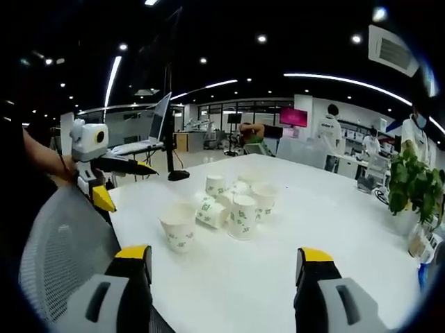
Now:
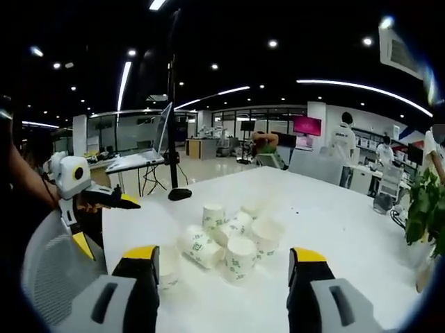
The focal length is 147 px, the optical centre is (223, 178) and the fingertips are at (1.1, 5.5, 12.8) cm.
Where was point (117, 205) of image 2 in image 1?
[132, 171]
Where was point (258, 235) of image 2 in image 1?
[257, 194]
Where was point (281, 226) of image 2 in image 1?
[275, 189]
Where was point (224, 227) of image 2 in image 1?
[225, 193]
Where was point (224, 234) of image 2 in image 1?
[227, 198]
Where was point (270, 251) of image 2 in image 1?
[268, 209]
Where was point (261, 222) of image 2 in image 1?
[258, 186]
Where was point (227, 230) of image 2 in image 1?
[229, 195]
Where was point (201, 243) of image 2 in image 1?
[210, 203]
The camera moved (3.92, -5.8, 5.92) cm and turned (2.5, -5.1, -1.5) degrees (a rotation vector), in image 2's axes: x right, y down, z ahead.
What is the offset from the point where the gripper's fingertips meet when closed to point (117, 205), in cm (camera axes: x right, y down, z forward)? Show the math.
Match in image 1: (132, 171)
Lens distortion: too large to triangulate
Estimated depth ≈ 23.9 cm
Right of the camera ≈ -21.6 cm
Down from the camera ≈ 5.5 cm
Offset = (right, down, depth) - fingertips = (-21.6, 5.5, 23.9) - (1.1, 5.5, 12.8) = (-22.7, 0.0, 11.1) cm
Would the fingertips close on that exact spot? no
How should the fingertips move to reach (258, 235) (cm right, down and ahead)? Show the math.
Match in image 1: (257, 194)
Lens distortion: too large to triangulate
Estimated depth ≈ 26.3 cm
Right of the camera ≈ 6.8 cm
Down from the camera ≈ 11.1 cm
Offset = (right, down, depth) - fingertips = (6.8, 11.1, 26.3) - (1.1, 5.5, 12.8) = (5.7, 5.6, 13.5) cm
Would the fingertips close on that exact spot? no
